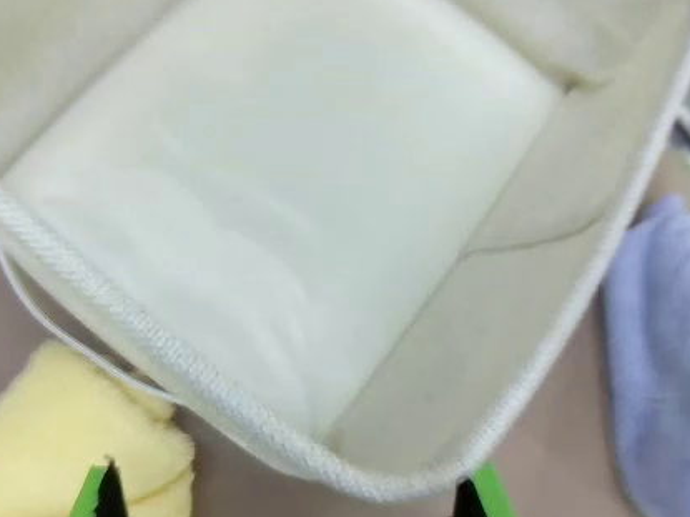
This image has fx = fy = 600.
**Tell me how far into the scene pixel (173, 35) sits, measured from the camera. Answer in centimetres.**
approximately 29.6 centimetres

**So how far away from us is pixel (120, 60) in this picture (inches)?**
approximately 11.2 inches

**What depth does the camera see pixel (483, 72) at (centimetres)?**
approximately 33.9 centimetres

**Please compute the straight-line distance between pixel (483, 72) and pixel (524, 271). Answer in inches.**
approximately 6.7 inches

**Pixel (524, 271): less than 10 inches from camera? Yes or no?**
yes

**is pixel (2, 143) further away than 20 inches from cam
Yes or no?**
no

